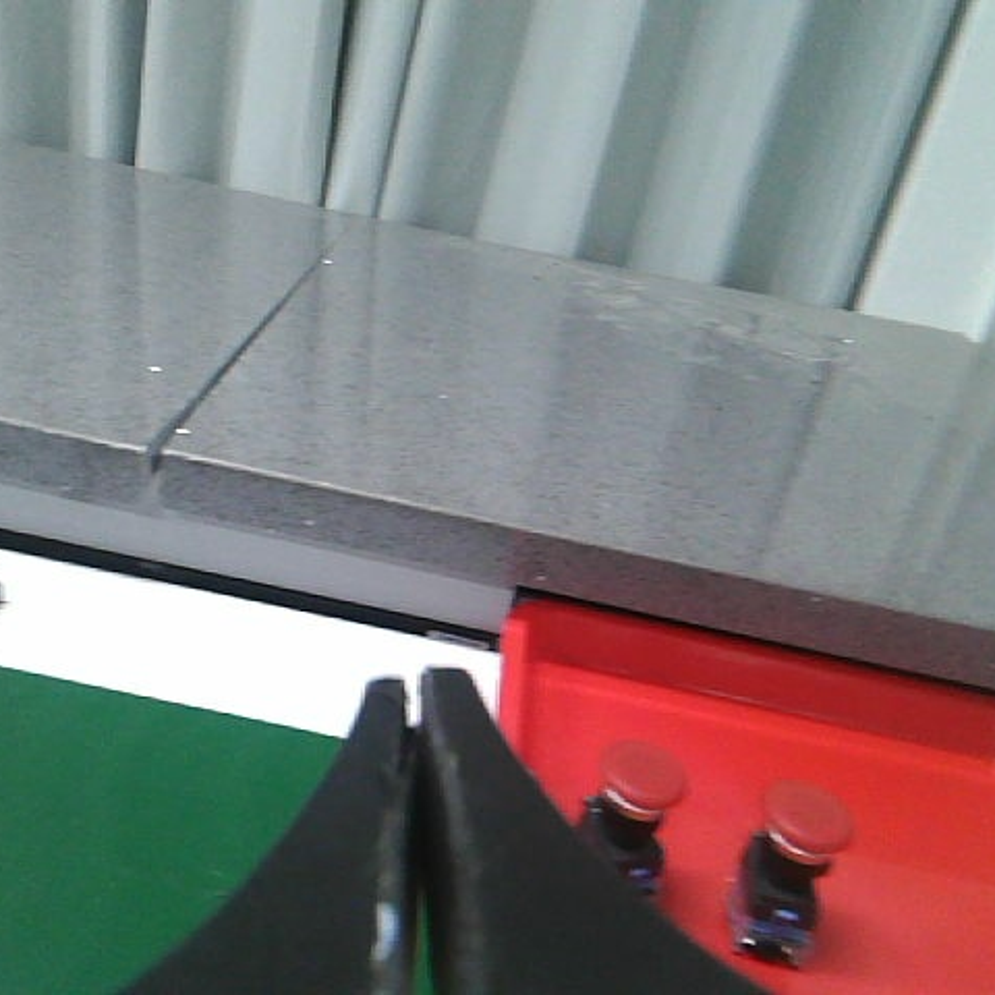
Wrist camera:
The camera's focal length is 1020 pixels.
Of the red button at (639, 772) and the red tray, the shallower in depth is the red button.
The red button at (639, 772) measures 35 mm across.
